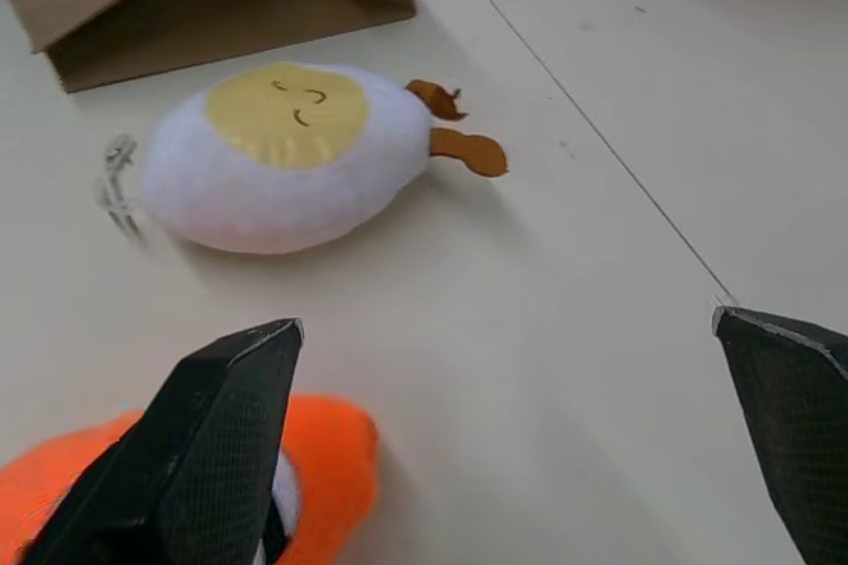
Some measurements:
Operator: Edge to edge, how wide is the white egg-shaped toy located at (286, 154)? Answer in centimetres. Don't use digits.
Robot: Seven centimetres
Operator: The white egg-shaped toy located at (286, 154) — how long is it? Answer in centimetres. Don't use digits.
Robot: Thirteen centimetres
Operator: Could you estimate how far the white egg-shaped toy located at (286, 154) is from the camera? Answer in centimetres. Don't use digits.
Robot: Nineteen centimetres
